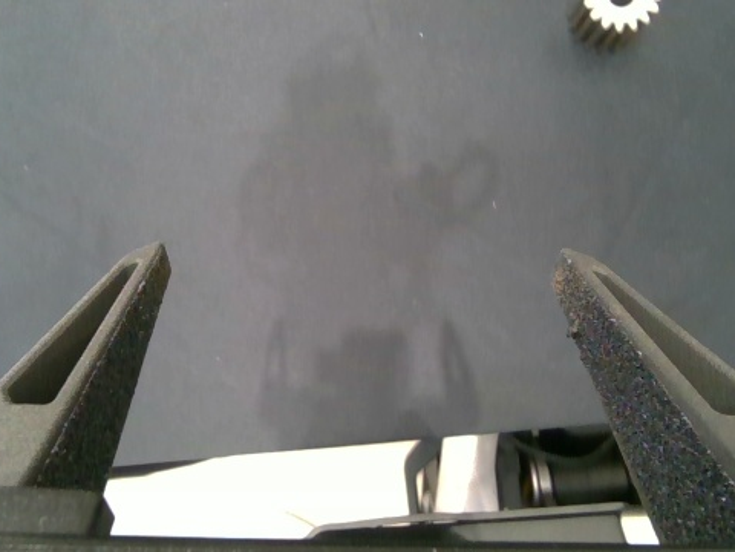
Depth of the spot at pixel (599, 71) from the viewer?
Answer: 0.33 meters.
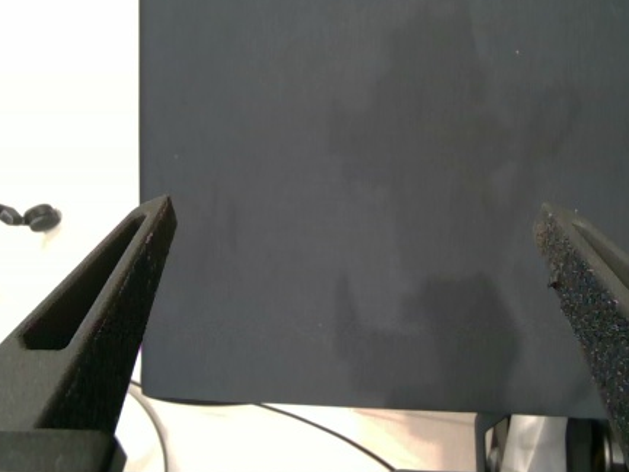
Depth of the spot at pixel (539, 28) from the viewer?
Answer: 0.33 meters.
